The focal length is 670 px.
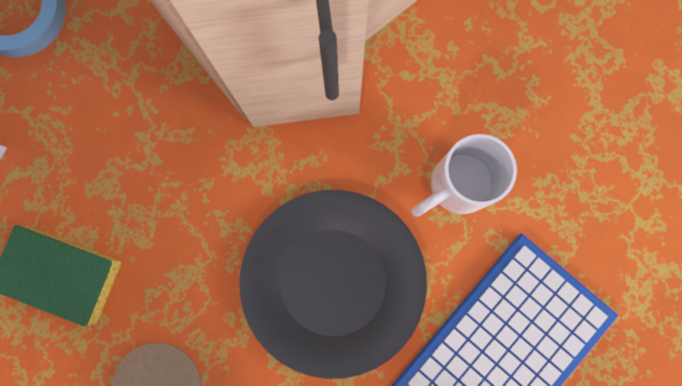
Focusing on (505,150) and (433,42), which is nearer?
(505,150)

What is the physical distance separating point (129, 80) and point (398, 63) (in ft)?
0.975

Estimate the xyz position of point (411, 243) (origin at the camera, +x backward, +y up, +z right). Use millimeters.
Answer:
(-703, -53, 74)

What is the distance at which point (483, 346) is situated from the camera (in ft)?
2.257

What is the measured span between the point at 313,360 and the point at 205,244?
16.8 centimetres

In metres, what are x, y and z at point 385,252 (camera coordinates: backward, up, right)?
(-0.709, -0.063, 0.047)

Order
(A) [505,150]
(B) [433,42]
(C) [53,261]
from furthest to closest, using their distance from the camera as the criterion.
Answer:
(B) [433,42] > (C) [53,261] > (A) [505,150]

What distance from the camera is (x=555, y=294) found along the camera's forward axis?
2.284ft

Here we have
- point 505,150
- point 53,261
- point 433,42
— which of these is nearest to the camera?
point 505,150

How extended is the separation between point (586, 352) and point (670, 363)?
9.4 cm

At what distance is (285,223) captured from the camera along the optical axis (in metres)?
0.709

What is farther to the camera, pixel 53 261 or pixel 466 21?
pixel 466 21

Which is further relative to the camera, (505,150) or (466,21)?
(466,21)

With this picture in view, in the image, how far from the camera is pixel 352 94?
0.646m

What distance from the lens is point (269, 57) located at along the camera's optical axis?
0.505 m

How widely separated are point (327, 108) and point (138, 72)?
22.1cm

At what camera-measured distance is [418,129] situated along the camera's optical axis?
0.731m

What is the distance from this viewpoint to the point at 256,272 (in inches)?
27.68

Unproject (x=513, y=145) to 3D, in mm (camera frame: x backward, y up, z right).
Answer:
(-728, 51, 188)

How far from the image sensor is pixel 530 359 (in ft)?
2.251

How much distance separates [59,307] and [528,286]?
18.97 inches

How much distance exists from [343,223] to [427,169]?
0.358 feet

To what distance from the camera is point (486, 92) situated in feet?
2.411
